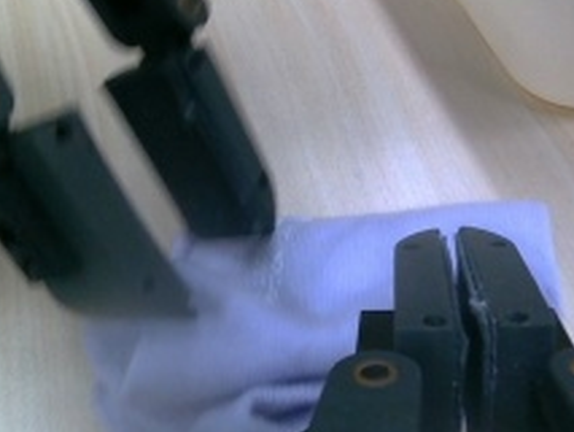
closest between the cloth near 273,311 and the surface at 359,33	The cloth near 273,311
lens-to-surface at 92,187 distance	10 cm
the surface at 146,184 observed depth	19 cm
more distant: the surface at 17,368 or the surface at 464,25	The surface at 464,25
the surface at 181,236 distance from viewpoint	17 cm
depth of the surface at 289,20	21 cm
